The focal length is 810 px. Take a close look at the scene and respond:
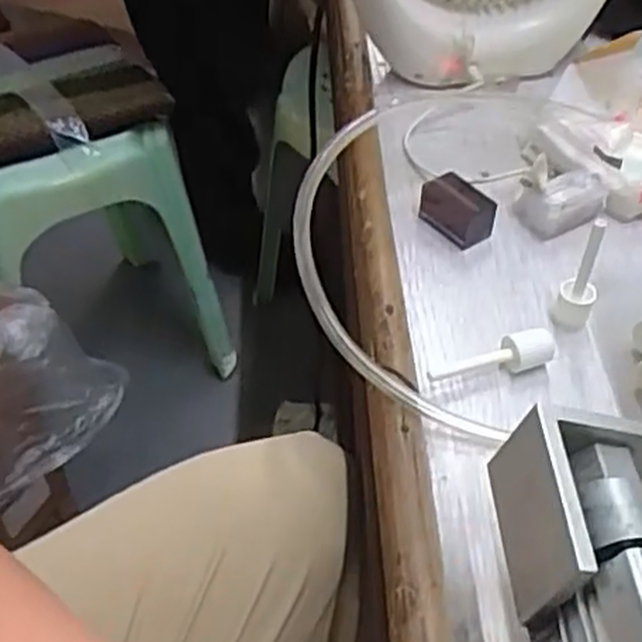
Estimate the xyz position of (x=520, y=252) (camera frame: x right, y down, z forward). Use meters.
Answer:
(0.115, -0.039, 0.458)

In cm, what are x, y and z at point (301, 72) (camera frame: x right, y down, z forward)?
(-1.9, -32.8, 111.6)

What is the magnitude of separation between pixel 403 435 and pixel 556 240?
18.3 cm

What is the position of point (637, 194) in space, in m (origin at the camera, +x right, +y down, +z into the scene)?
(0.187, -0.074, 0.462)

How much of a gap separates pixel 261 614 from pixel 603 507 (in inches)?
7.58

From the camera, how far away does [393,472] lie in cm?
34.6

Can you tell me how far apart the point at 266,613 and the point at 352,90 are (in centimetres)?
35.0

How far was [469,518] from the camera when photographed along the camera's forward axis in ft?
1.085

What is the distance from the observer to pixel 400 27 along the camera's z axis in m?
0.557

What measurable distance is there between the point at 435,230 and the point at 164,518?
216mm

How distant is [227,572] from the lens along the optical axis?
381 mm

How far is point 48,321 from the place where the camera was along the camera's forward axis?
78.7 cm

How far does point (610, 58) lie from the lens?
1.650 feet

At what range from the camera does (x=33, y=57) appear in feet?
3.569

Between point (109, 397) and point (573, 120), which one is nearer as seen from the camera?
point (573, 120)

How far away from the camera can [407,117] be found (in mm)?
528

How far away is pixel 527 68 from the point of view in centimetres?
57.9

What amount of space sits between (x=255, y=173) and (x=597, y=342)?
43.02 inches

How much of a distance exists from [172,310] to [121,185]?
23.11 inches
